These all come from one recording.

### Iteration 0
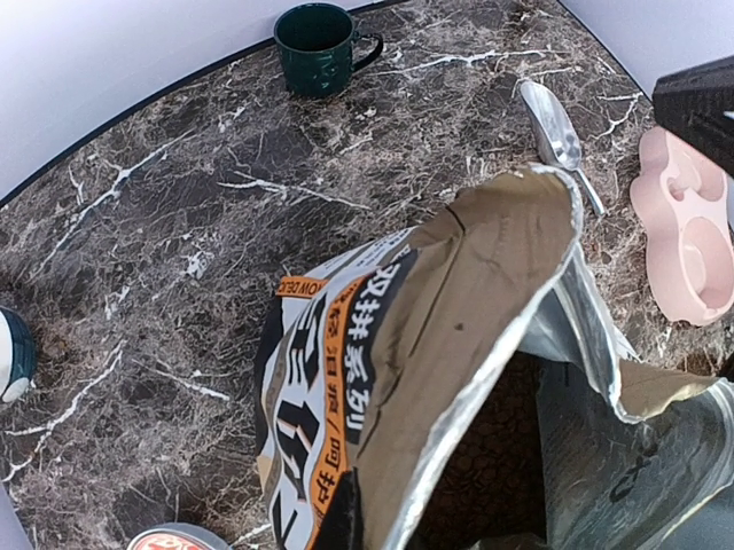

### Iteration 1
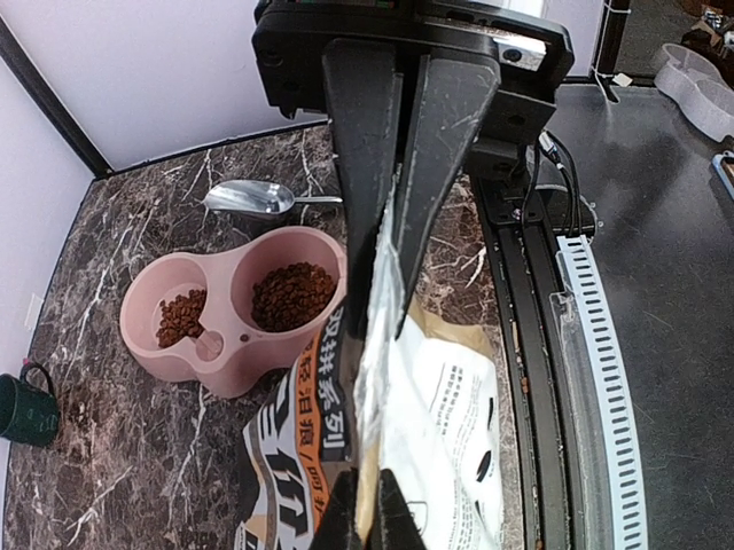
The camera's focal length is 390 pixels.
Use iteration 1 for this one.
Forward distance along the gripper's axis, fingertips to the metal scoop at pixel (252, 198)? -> 41.1 centimeters
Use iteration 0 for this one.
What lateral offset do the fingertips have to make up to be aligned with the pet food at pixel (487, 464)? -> 6.9 centimeters to the right
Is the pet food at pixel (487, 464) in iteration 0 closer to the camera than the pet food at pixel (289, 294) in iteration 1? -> yes
